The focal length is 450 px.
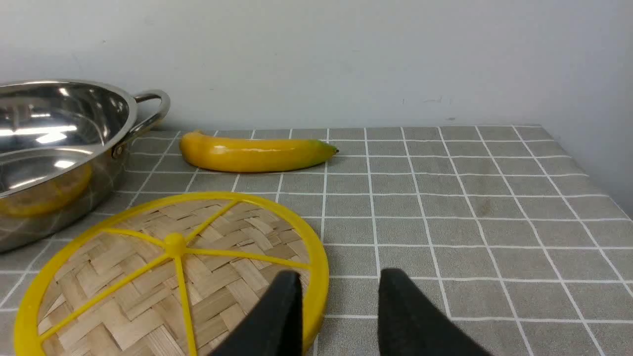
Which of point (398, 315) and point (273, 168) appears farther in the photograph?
point (273, 168)

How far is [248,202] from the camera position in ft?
1.337

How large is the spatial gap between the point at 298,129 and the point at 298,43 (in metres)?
0.107

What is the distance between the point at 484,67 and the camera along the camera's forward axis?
0.532 metres

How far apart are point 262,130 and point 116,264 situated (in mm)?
287

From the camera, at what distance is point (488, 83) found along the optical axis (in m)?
0.543

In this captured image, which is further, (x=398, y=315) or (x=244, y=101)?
(x=244, y=101)

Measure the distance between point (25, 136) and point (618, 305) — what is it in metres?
0.597

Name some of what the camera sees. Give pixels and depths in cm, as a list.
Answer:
- lid [173, 276]: 31.1 cm

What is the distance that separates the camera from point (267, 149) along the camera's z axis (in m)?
0.470

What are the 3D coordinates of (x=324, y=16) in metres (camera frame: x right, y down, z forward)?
(-0.002, -0.190, 0.503)

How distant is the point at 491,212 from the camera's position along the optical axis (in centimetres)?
41.2

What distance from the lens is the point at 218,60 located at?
0.533 meters

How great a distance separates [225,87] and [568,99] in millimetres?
421

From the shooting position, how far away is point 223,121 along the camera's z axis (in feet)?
1.897

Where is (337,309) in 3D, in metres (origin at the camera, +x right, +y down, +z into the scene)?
(0.008, 0.089, 0.324)

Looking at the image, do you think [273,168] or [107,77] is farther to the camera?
[107,77]

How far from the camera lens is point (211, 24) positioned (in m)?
0.510
